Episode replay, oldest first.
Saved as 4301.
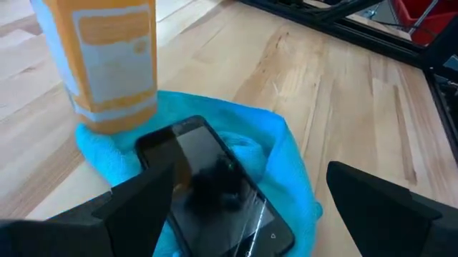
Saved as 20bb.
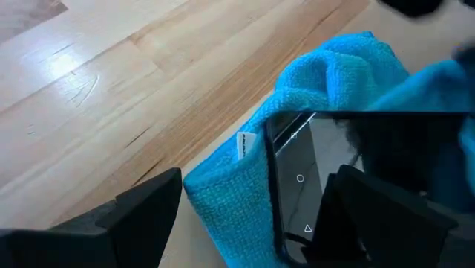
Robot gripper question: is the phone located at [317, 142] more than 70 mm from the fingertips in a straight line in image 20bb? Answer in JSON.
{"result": false}

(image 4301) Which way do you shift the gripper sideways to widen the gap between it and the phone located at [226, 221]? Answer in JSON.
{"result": "right"}

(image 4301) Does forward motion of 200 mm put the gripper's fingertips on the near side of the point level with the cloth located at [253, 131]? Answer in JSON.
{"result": false}

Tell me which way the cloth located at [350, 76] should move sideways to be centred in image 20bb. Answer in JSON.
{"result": "left"}

